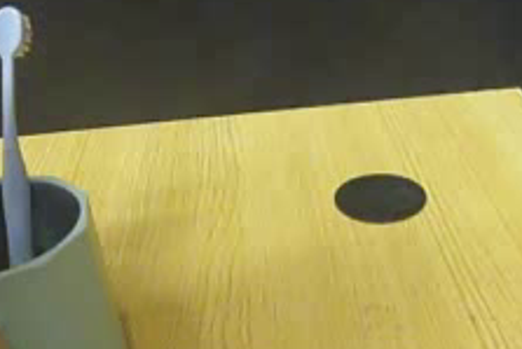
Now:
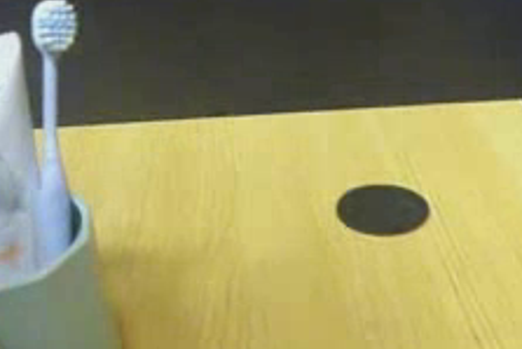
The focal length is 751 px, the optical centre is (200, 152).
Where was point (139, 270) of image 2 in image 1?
[141, 265]
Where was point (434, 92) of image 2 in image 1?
[429, 83]
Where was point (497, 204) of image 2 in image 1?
[495, 191]
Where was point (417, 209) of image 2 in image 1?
[415, 197]
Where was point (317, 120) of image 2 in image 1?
[314, 114]
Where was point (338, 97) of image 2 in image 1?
[336, 92]
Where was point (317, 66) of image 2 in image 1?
[314, 62]
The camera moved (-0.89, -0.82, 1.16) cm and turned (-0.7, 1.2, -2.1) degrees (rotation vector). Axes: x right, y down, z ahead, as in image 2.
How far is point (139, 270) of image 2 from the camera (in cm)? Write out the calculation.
Match in image 1: (141, 265)
Lens distortion: too large to triangulate
Estimated depth ~ 38.7 cm
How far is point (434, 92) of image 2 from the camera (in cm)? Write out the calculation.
Match in image 1: (429, 83)
Lens distortion: too large to triangulate
Estimated depth ~ 53.2 cm
